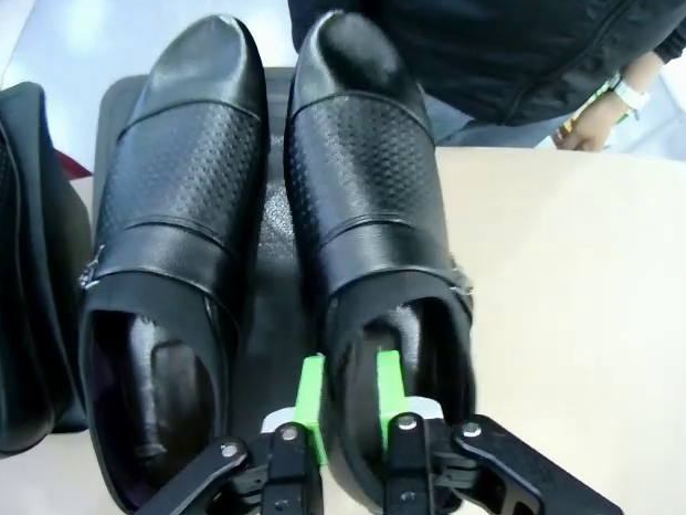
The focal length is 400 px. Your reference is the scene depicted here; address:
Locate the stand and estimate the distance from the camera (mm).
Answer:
(274,231), 234 mm

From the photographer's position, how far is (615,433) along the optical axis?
1.110 feet

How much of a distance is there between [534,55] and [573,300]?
0.24m

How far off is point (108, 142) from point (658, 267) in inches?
22.62

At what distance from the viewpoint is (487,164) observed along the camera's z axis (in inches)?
14.82

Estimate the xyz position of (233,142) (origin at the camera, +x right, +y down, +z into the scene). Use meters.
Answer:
(-0.051, -0.054, 0.180)

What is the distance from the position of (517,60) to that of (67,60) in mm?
1481

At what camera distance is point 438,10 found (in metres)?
0.30

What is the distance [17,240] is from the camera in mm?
186

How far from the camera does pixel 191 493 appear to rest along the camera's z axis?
0.08 metres

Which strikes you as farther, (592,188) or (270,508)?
(592,188)

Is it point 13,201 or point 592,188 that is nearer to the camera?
point 13,201

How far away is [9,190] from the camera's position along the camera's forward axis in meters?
0.18

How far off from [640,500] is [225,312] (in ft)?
1.71

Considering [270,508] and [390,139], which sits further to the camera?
[390,139]

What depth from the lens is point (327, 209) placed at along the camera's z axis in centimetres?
16.8

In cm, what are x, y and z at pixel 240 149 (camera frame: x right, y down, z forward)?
(-4.9, -5.1, 18.2)

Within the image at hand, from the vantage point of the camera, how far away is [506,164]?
0.38 metres
